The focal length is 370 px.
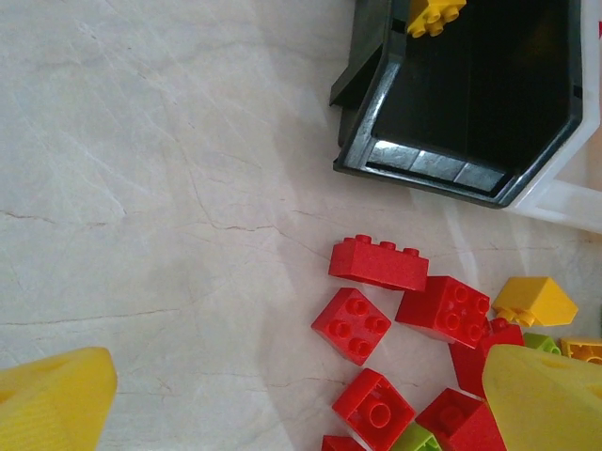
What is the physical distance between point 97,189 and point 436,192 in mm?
195

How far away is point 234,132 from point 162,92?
0.154 ft

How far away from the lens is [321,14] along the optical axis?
0.825ft

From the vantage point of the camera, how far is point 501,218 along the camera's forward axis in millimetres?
273

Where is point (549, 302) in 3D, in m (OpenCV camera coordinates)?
(0.164, 0.049, 0.235)

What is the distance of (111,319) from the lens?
190 millimetres

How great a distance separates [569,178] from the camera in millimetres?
297

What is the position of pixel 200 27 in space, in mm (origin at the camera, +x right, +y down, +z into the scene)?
(-58, -122, 225)

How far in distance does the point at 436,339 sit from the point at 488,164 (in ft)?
0.374

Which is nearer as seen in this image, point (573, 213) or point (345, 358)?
point (345, 358)

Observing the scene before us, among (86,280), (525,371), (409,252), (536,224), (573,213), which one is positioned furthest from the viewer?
(536,224)

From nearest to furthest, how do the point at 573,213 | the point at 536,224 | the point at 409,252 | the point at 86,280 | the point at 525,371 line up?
the point at 525,371
the point at 86,280
the point at 409,252
the point at 573,213
the point at 536,224

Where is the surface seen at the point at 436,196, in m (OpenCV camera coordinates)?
(0.099, -0.021, 0.259)

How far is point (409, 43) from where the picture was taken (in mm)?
268

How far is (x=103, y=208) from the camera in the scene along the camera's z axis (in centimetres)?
19.6

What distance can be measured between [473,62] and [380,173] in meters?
0.146

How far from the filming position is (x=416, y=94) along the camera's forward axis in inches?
10.34

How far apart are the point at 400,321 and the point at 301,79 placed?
0.552 feet

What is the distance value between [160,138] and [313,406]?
0.178 m

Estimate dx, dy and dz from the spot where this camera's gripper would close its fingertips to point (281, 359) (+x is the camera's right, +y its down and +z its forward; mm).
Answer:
(-9, 41, 119)

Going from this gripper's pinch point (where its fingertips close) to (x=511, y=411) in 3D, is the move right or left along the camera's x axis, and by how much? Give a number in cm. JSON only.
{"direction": "right", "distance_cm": 4.8}

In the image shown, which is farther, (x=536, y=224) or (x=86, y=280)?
(x=536, y=224)

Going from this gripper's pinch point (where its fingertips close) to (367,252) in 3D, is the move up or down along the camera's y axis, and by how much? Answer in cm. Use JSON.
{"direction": "up", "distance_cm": 2.1}

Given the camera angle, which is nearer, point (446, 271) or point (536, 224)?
point (446, 271)

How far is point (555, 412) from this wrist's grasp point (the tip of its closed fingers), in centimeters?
5.4

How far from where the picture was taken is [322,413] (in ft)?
0.705

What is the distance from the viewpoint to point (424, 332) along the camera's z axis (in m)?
0.225
